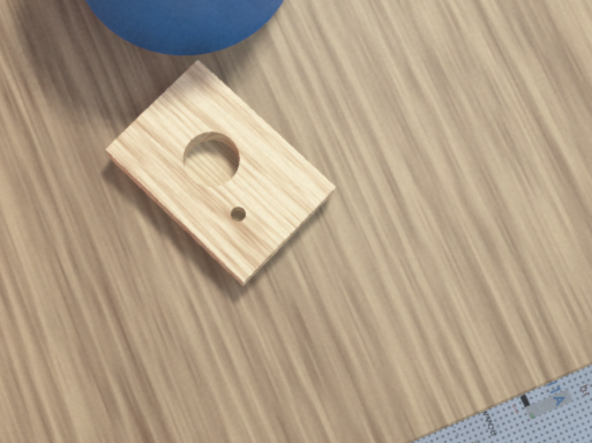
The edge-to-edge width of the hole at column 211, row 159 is 1.5 inches.
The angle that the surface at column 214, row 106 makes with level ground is 0 deg.
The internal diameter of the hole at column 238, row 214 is 0.4 inches.
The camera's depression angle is 78 deg.
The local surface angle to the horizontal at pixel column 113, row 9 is 89 deg.
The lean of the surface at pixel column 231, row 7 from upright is 0 deg.
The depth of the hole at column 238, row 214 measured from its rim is 0.4 inches.
